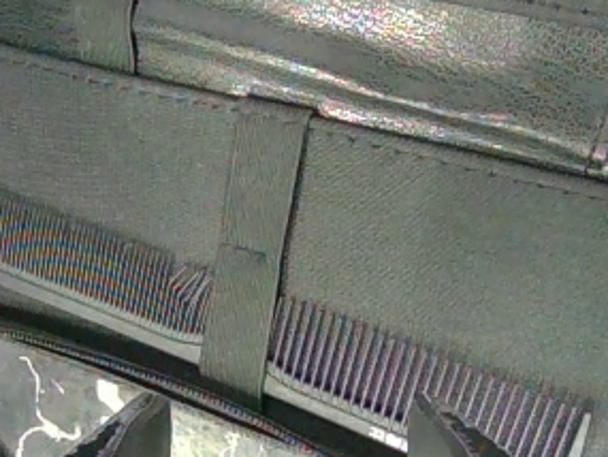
Is the spot at 487,210 at a shallower depth than the spot at 107,359? Write 1 for yes and 0 for no. 1
Please report the distance between the lens and the spot at 553,306. I need it in mm. A rough figure will do. Number only. 189
Based on this photo, what's the distance between the spot at 30,314 and the spot at 487,210? I need it in mm. A rough figure will do. Number only. 141
depth check: the spot at 84,238 vs the spot at 604,400, which is farther spot at 84,238
The spot at 604,400 to the spot at 107,359, how far? I need it in mm. A rough figure will do. Number only. 134
How far away from the viewer does the spot at 30,314 sit? I need it in mm. A rough figure will do. Number only. 250
What distance is the spot at 188,13 from the camera at? I need it in mm. A rough figure will do. Number only. 206
Distance from the spot at 84,238 to the spot at 553,306? I need it in mm. A rough figure will do. Number only. 127
